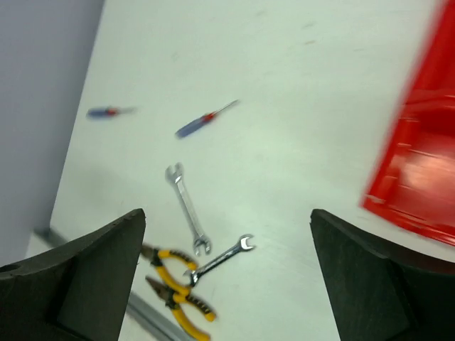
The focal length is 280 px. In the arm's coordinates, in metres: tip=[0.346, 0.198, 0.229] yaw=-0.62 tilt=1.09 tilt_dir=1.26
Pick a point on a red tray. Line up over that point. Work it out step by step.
Red tray: at (411, 192)
Spot straight below the gripper: (327, 216)
Offset right in the image ≈ 0.095 m
Offset up in the image ≈ 0.026 m
Image right, in the arm's axes = (cos(yaw), sin(yaw)) = (cos(-0.62), sin(-0.62)) = (0.814, -0.581)
Image up, in the arm's axes = (-sin(yaw), cos(yaw)) = (0.581, 0.814)
Move = offset right × image right + offset up × image up = 0.095 × (0.814, -0.581) + 0.026 × (0.581, 0.814) = (0.092, -0.034) m
Goal = tip + move = (0.346, 0.198) + (0.092, -0.034) = (0.438, 0.164) m
Length of the move = √(0.092² + (-0.034)²) = 0.098 m
Already lined up (within 0.02 m)? 0.098 ≥ 0.02, so no
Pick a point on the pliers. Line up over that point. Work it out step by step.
Pliers: at (173, 293)
Spot straight below the gripper: (327, 216)
Offset right in the image ≈ -0.259 m
Offset up in the image ≈ -0.124 m
Image right, in the arm's axes = (cos(yaw), sin(yaw)) = (cos(-0.62), sin(-0.62)) = (0.814, -0.581)
Image up, in the arm's axes = (-sin(yaw), cos(yaw)) = (0.581, 0.814)
Move = offset right × image right + offset up × image up = -0.259 × (0.814, -0.581) + (-0.124) × (0.581, 0.814) = (-0.283, 0.050) m
Goal = tip + move = (0.346, 0.198) + (-0.283, 0.050) = (0.063, 0.248) m
Length of the move = √((-0.283)² + 0.050²) = 0.287 m
Already lined up (within 0.02 m)? 0.287 ≥ 0.02, so no
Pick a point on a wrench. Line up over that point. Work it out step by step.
Wrench: at (174, 177)
Spot straight below the gripper: (327, 216)
Offset right in the image ≈ -0.264 m
Offset up in the image ≈ 0.073 m
Image right, in the arm's axes = (cos(yaw), sin(yaw)) = (cos(-0.62), sin(-0.62)) = (0.814, -0.581)
Image up, in the arm's axes = (-sin(yaw), cos(yaw)) = (0.581, 0.814)
Move = offset right × image right + offset up × image up = -0.264 × (0.814, -0.581) + 0.073 × (0.581, 0.814) = (-0.172, 0.213) m
Goal = tip + move = (0.346, 0.198) + (-0.172, 0.213) = (0.174, 0.411) m
Length of the move = √((-0.172)² + 0.213²) = 0.274 m
Already lined up (within 0.02 m)? 0.274 ≥ 0.02, so no
